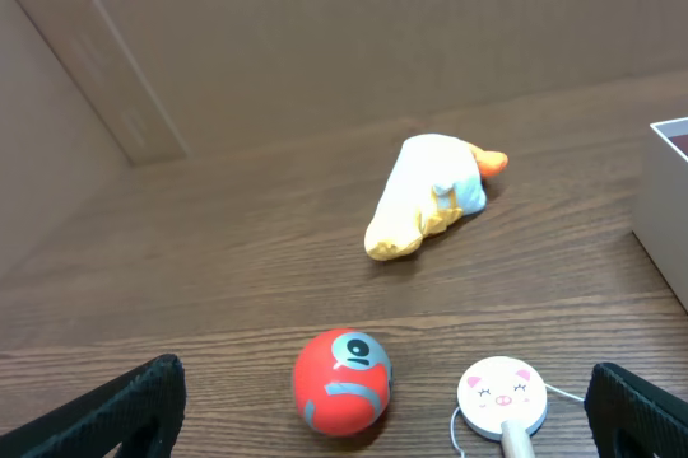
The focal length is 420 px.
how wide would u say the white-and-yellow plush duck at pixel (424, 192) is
7 cm

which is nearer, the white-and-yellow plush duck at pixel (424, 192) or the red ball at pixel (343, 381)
The red ball

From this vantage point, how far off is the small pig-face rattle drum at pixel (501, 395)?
24 cm

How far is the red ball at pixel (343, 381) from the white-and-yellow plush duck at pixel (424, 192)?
18 cm

